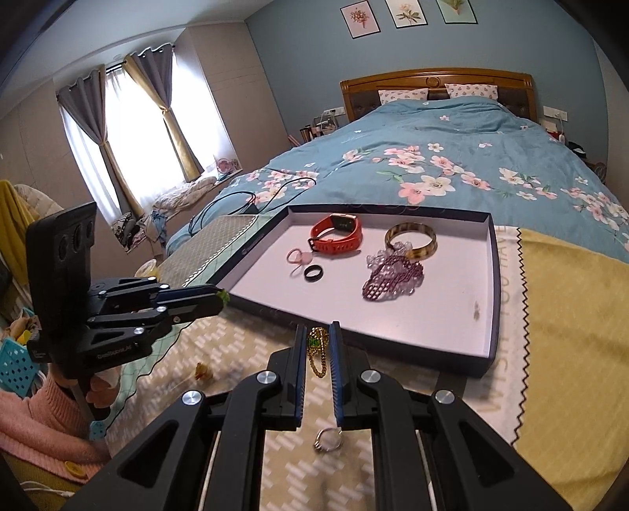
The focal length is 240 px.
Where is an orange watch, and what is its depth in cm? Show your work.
Location: (341, 222)
Endpoints: (310, 233), (362, 233)
Size in pixels = 362 - 310 = 52 px
Actual size ~ 6.9 cm
Depth = focal length * actual size / size in pixels = 240 * 6.9 / 52 = 31.8 cm
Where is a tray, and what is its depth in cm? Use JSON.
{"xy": [444, 327], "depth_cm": 17.7}
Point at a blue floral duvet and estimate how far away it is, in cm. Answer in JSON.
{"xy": [464, 153], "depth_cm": 67.7}
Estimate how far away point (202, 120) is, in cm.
206.9
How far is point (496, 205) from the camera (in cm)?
38.8
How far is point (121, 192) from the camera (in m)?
1.634
